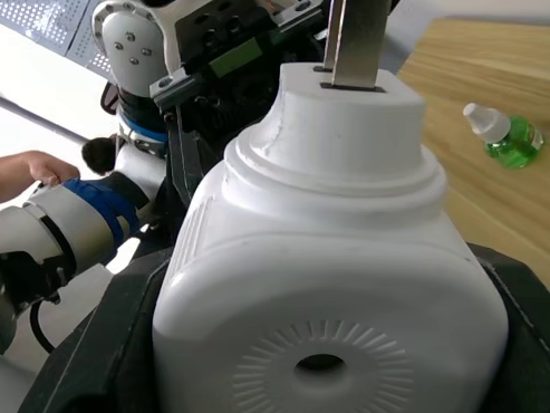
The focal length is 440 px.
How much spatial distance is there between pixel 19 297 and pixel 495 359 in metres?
0.292

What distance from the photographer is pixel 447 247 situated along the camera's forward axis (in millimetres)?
64

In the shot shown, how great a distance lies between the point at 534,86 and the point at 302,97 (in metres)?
0.520

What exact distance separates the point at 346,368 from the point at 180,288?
0.031m

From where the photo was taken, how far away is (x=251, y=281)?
0.061 metres

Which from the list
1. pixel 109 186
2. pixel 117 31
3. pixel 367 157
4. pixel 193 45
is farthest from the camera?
pixel 109 186

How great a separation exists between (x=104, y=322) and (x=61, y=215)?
0.258 metres

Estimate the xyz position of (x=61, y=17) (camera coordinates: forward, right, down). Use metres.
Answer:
(1.017, -0.502, -0.445)

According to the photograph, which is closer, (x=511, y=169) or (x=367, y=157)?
(x=367, y=157)

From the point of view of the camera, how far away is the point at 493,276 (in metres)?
0.075

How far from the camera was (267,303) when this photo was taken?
0.062m

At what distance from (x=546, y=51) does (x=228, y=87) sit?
0.455m

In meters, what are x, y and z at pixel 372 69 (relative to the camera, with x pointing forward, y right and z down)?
(0.068, 0.015, -0.021)

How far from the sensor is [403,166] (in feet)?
0.212

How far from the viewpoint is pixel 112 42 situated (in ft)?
0.829

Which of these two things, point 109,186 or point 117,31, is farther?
point 109,186

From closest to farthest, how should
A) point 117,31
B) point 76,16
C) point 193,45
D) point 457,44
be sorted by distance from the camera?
1. point 193,45
2. point 117,31
3. point 457,44
4. point 76,16

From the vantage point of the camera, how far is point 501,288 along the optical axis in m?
0.072

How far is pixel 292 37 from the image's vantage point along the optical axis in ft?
0.578

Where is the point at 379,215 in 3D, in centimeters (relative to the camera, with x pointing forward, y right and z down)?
(6.3, 1.5, 0.1)

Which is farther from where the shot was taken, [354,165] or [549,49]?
[549,49]

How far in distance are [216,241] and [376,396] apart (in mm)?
38

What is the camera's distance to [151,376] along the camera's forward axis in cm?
6.9
